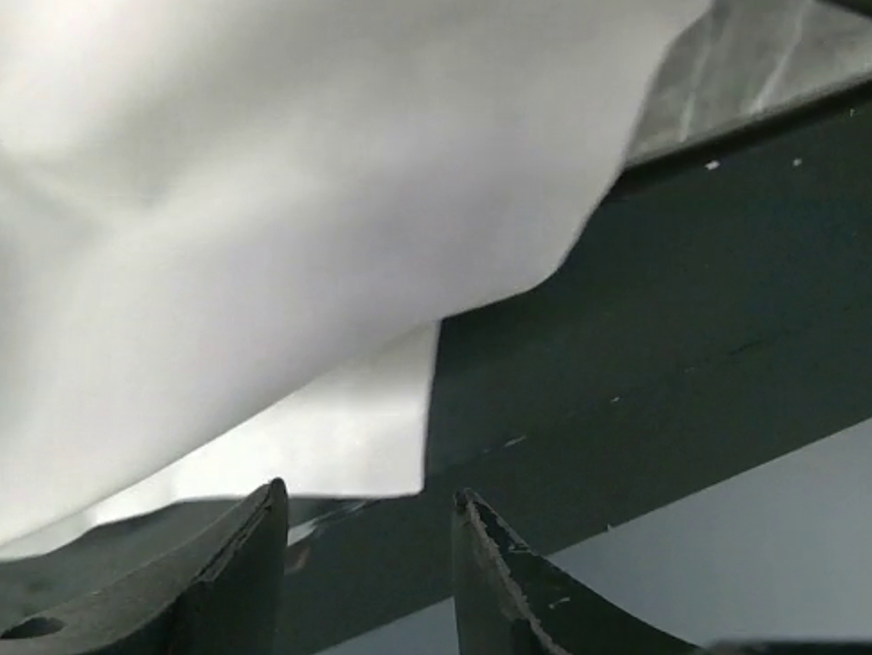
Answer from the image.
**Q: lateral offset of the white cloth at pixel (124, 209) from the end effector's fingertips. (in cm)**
left by 5.7

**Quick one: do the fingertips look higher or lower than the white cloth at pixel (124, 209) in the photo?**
lower

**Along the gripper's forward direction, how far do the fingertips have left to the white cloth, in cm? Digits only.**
5.6

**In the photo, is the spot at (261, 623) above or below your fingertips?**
below

